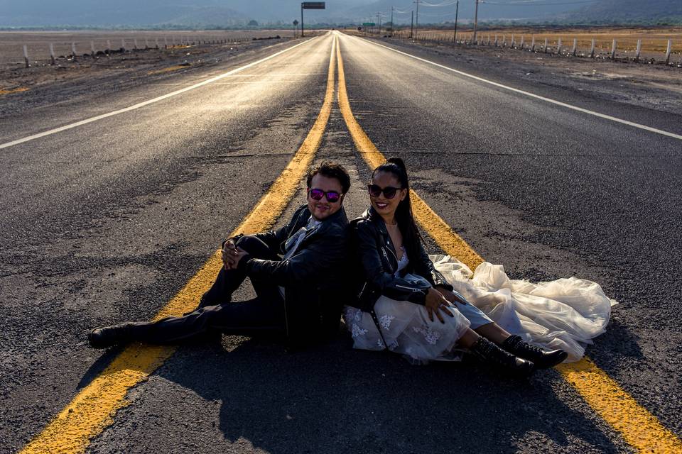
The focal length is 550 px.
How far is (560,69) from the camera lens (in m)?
19.6

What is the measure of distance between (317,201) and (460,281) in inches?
34.8

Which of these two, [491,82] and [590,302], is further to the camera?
[491,82]

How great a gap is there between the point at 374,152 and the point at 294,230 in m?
3.68

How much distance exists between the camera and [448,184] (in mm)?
5320

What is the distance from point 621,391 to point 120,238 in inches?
129

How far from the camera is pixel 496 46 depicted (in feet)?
132

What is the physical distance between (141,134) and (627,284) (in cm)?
652

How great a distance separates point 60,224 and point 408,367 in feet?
10.0

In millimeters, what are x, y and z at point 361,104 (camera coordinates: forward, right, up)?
(10781, 395, 2390)

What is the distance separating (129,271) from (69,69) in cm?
1968

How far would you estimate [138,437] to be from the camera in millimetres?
1994

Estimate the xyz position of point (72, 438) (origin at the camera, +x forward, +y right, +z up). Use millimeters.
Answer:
(1972, -959, -754)

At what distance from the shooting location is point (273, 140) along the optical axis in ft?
24.1

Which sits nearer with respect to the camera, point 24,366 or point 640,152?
point 24,366

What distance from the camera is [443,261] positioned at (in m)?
3.34

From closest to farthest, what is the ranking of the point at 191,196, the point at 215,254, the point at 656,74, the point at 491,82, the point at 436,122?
the point at 215,254 < the point at 191,196 < the point at 436,122 < the point at 491,82 < the point at 656,74

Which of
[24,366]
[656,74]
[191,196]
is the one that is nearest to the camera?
[24,366]

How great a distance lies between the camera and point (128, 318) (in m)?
2.86

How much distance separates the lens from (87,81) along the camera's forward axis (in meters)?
15.4

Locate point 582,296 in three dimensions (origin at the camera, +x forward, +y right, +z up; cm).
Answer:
(290, 127, -36)

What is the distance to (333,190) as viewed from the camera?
9.25 feet

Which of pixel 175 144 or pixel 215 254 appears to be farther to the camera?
pixel 175 144
